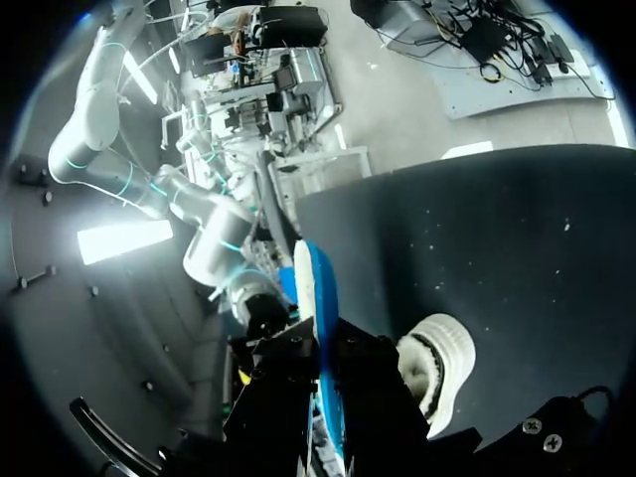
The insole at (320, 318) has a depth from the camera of 10 cm.
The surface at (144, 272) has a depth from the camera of 253 cm.
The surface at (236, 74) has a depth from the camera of 151 cm.
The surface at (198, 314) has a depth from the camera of 424 cm.
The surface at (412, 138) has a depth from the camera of 96 cm.
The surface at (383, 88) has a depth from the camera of 97 cm.
